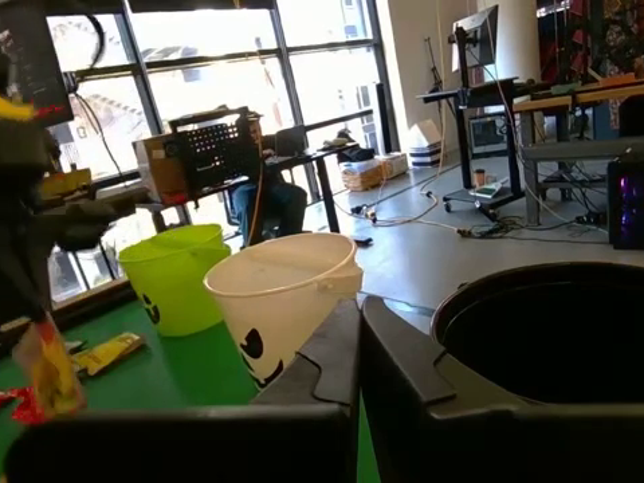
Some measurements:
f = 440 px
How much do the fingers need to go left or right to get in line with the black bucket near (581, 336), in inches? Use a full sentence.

The sideways correction needed to align the end effector with the black bucket near (581, 336) is 6.2 in right.

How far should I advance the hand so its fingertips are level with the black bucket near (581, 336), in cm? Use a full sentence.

In the pointing direction, the distance still to close between the jaws and the black bucket near (581, 336) is 14.4 cm.

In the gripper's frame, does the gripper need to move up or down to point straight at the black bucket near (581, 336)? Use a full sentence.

For pointing at the black bucket near (581, 336), the required vertical shift in the gripper frame is down.

